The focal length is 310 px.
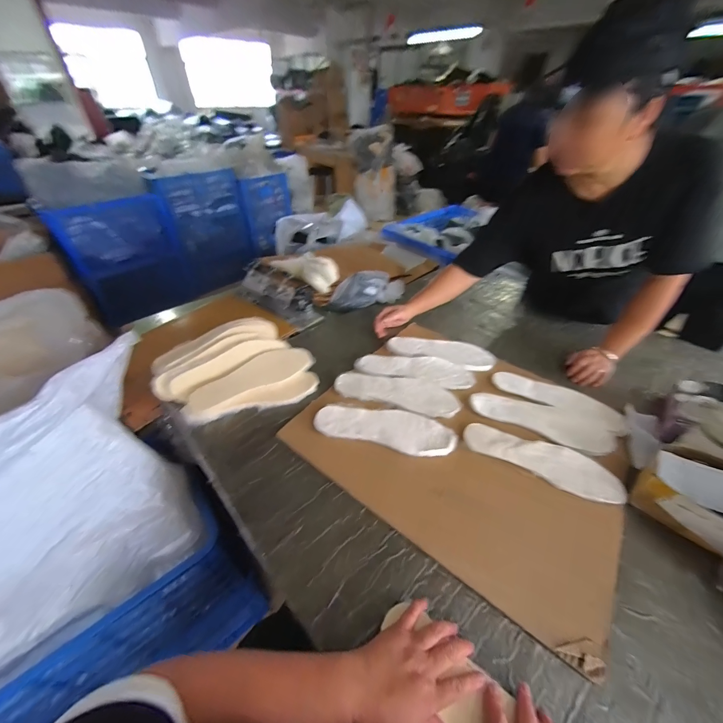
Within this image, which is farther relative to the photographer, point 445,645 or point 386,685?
point 445,645

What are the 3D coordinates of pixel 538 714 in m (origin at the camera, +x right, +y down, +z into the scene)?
(0.200, 0.397, 0.346)

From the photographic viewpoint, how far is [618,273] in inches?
30.92

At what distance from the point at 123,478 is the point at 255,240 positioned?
8.041 ft

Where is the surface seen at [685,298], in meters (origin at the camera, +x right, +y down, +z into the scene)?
(1.280, -0.248, 1.213)

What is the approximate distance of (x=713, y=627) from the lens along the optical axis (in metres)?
0.420

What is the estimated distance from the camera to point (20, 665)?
0.534 meters

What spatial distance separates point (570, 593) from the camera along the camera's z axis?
434 mm

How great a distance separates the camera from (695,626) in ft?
1.386

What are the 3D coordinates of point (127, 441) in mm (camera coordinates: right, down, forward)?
(-450, 153, 591)

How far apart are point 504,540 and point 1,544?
2.583ft

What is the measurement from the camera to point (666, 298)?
74.5 cm

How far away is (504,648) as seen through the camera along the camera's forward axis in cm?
40.7

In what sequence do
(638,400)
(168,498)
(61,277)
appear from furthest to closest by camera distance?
(61,277) → (638,400) → (168,498)

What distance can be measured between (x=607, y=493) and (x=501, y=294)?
2.487 ft

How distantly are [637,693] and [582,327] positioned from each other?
885mm

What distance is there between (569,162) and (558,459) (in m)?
0.595

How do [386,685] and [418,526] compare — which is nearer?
[386,685]

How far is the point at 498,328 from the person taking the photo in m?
0.954

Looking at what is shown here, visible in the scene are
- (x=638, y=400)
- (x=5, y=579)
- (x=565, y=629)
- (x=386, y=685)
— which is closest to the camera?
(x=386, y=685)

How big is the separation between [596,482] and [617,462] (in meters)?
0.087

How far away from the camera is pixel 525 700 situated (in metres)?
0.355

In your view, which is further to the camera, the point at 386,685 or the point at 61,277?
the point at 61,277
